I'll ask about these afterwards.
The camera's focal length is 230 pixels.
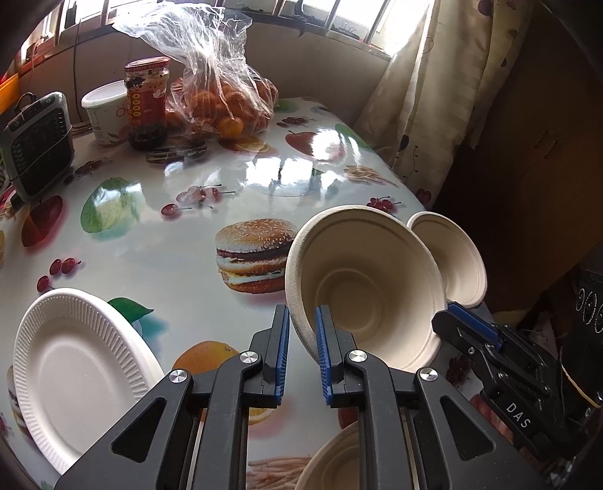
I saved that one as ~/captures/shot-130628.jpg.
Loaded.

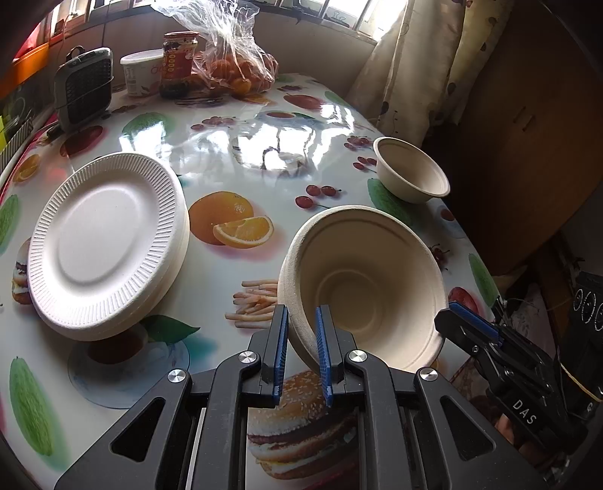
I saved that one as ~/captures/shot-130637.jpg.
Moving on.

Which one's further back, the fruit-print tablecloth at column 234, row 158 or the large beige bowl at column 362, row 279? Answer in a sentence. Of the fruit-print tablecloth at column 234, row 158 and the large beige bowl at column 362, row 279, the one sitting further away is the fruit-print tablecloth.
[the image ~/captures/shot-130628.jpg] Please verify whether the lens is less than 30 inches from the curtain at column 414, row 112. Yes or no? Yes.
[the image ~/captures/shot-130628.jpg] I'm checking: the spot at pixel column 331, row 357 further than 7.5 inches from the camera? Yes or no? No.
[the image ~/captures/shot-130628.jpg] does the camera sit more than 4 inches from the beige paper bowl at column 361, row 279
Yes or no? Yes.
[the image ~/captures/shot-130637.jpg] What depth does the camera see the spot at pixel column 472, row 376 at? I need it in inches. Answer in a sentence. Judging by eye, the spot at pixel column 472, row 376 is 7.4 inches from the camera.
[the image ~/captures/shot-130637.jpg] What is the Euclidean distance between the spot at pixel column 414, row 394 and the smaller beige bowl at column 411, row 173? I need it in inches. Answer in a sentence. The direct distance between the spot at pixel column 414, row 394 and the smaller beige bowl at column 411, row 173 works out to 14.3 inches.
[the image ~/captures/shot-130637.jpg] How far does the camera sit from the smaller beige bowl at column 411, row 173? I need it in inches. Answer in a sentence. The smaller beige bowl at column 411, row 173 has a depth from the camera of 13.4 inches.
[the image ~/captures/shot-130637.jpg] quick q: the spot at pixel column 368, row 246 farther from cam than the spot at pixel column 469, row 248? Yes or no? No.
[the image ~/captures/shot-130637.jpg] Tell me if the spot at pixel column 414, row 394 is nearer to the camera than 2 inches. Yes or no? No.
